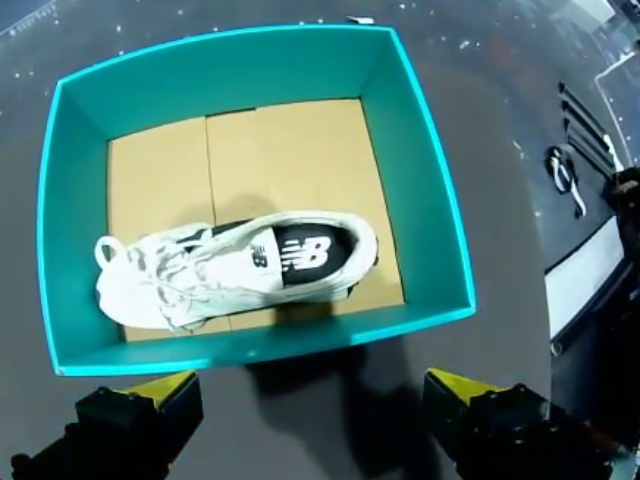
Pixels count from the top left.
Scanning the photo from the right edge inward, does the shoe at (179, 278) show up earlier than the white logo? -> No
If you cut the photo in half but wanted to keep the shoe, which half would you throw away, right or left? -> Right
